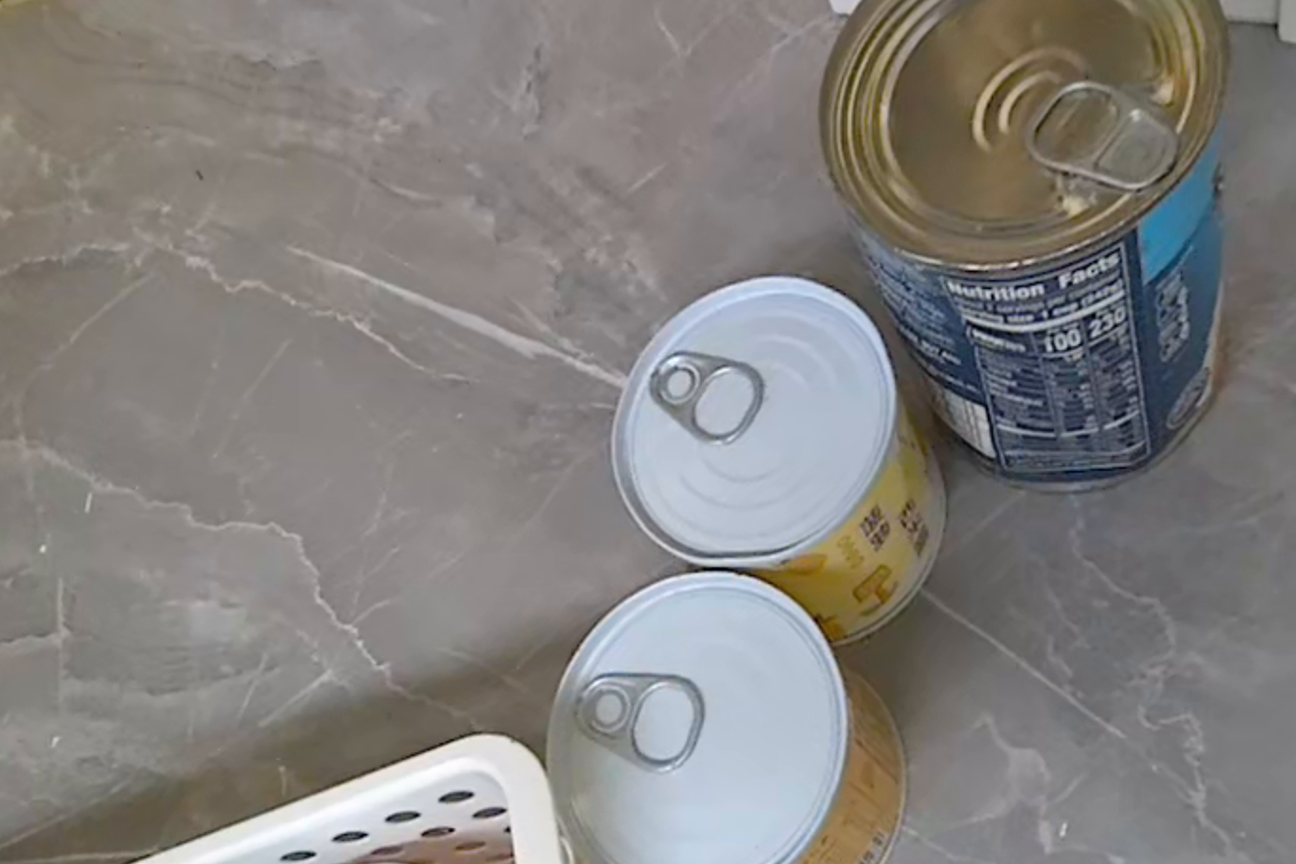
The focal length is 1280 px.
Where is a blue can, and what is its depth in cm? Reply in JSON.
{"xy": [1030, 61], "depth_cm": 27.8}
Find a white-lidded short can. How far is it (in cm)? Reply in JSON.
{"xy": [727, 770], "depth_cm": 29.8}
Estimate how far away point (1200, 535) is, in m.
0.34
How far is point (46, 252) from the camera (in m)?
0.52
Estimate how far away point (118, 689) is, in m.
0.44
